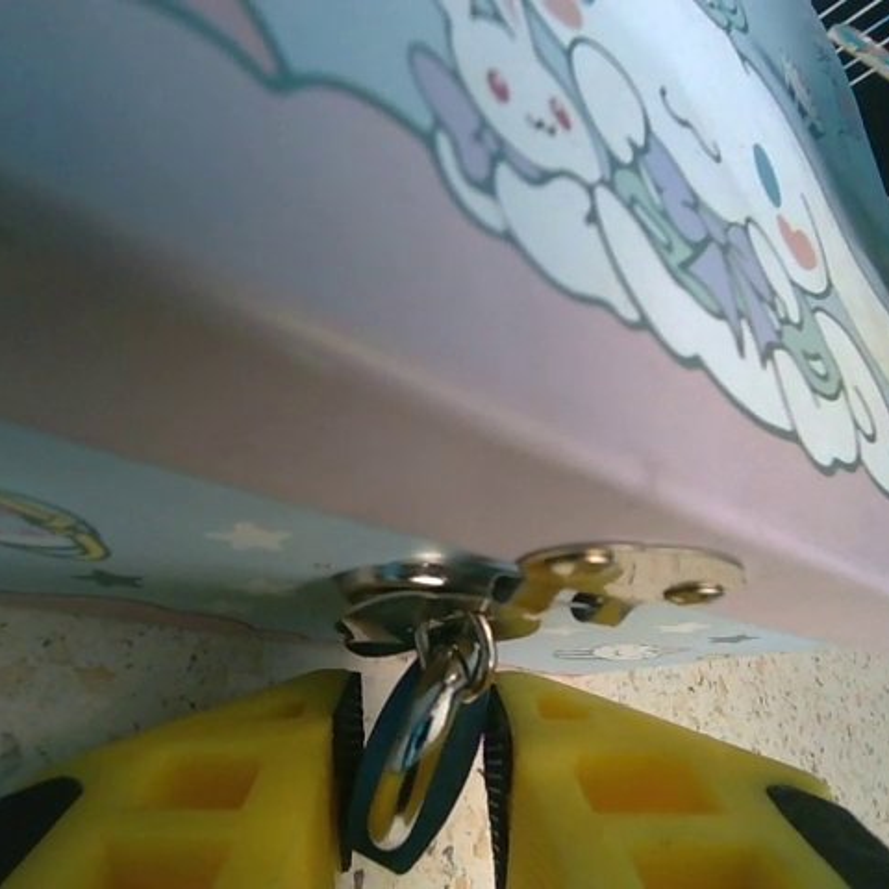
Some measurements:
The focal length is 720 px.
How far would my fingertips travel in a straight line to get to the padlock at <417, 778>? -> 2.2 cm
